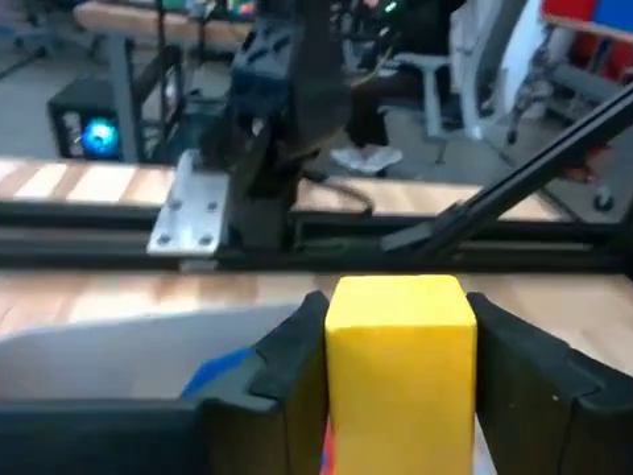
* **distance from camera to the spot at pixel (x=140, y=290) (centimeters):** 31.2
* **direct distance the spot at pixel (x=89, y=153)–the spot at pixel (x=602, y=269) (centimeters):** 182.2
* **the spot at pixel (x=216, y=286) depth estimate (centimeters):** 32.4
* **dist the spot at pixel (x=431, y=257) to the spot at pixel (x=472, y=214) (centimeters):** 5.1
* **the spot at pixel (x=431, y=257) distance to camera (centimeters):** 36.7
* **the spot at pixel (x=472, y=214) distance from lens (centimeters):** 35.2
* **the spot at pixel (x=216, y=286) ↔ the spot at pixel (x=100, y=145) distance (centimeters):** 165.0
